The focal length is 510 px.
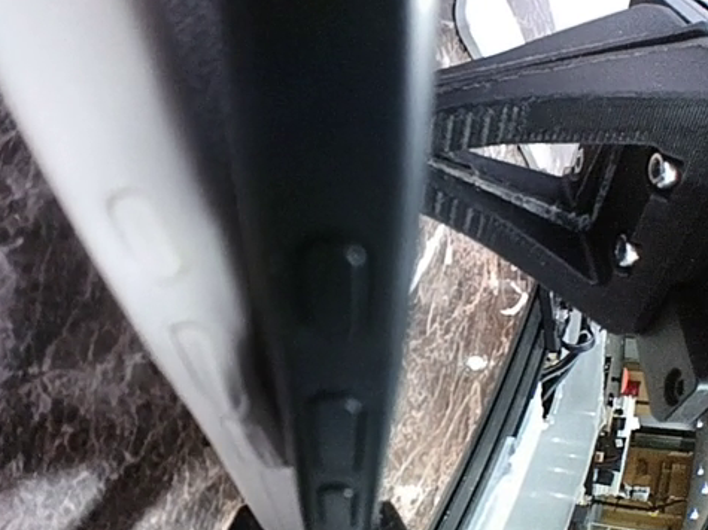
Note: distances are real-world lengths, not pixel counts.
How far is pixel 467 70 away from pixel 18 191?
9.0 centimetres

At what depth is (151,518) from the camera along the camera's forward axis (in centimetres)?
9.9

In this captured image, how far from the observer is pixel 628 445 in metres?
3.95

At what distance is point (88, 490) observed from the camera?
0.09m

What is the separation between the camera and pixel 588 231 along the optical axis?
0.12 m

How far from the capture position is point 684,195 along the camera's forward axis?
0.08 meters

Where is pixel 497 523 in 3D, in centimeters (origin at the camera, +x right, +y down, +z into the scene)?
(9.9, 17.3, 30.7)

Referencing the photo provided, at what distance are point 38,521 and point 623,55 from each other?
0.15 m

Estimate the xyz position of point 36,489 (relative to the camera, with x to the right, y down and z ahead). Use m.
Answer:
(-0.059, 0.043, 0.077)

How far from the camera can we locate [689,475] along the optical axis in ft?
11.45

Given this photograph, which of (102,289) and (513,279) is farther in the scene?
(513,279)

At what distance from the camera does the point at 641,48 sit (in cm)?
8.7

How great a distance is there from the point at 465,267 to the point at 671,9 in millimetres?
155

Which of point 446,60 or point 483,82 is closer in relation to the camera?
point 483,82

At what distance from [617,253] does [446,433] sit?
152 millimetres

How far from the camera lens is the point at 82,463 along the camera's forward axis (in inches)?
3.37

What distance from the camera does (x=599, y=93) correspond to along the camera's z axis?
0.08 metres

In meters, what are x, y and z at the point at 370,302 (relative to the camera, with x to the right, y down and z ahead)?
(0.001, 0.003, 0.042)

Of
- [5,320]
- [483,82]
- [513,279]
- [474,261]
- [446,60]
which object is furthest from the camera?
[513,279]

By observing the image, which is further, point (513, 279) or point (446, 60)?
point (513, 279)

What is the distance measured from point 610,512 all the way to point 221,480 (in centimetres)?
477.8

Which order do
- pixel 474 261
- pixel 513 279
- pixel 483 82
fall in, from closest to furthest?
pixel 483 82
pixel 474 261
pixel 513 279

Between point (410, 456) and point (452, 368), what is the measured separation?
0.05m
